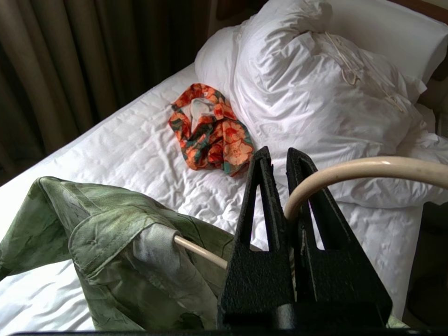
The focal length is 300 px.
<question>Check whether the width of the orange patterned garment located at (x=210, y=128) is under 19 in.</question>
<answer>Yep.</answer>
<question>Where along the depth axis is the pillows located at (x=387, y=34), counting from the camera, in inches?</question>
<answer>48.2</answer>
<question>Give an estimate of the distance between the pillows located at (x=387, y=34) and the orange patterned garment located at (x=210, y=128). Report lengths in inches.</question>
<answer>32.7</answer>
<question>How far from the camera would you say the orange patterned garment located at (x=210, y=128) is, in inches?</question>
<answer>40.3</answer>
